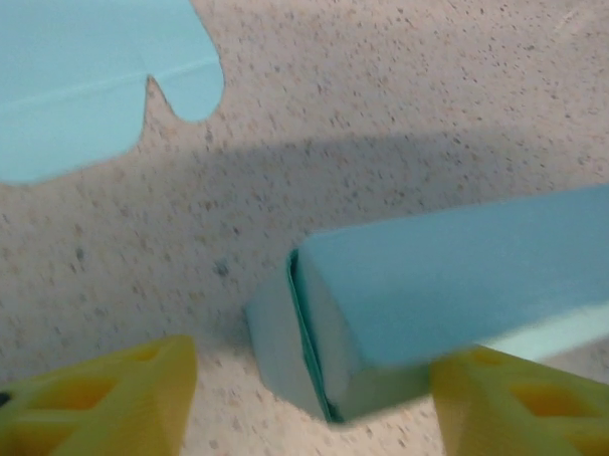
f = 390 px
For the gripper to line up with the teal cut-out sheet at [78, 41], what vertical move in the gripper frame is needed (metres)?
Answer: up by 0.061 m
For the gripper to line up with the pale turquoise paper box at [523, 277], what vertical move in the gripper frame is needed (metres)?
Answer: up by 0.012 m
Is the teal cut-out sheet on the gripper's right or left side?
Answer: left
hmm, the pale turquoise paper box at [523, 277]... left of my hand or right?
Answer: right
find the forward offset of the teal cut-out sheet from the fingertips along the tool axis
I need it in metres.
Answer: 0.158 m
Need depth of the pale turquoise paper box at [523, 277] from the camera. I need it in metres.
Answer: 0.101 m
